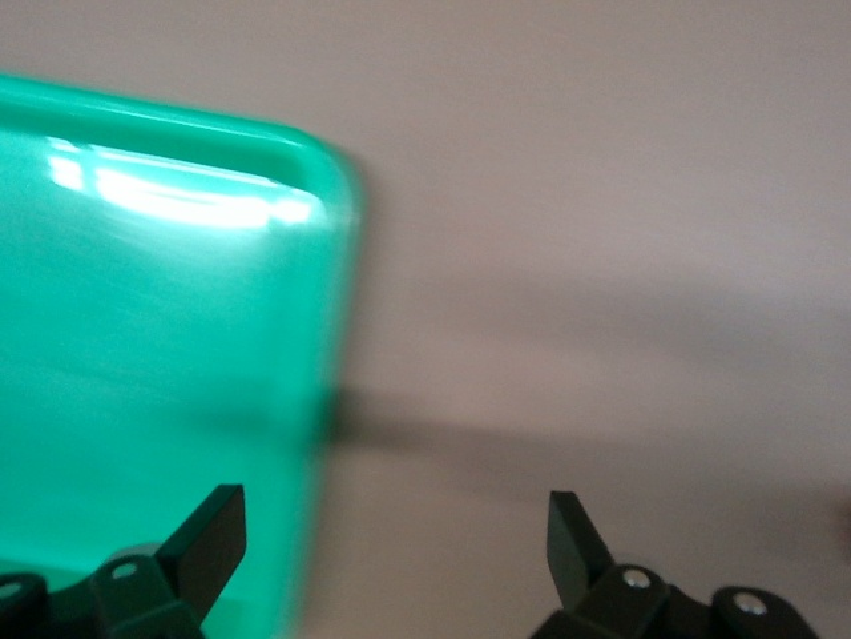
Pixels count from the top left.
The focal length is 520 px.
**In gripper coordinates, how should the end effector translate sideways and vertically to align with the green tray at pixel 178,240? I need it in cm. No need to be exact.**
left: 10 centimeters / up: 9 centimeters

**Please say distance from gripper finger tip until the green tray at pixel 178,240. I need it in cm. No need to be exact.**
around 16 centimeters

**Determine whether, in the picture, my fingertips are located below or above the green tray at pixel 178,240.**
below

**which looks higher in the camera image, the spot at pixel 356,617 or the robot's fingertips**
the robot's fingertips

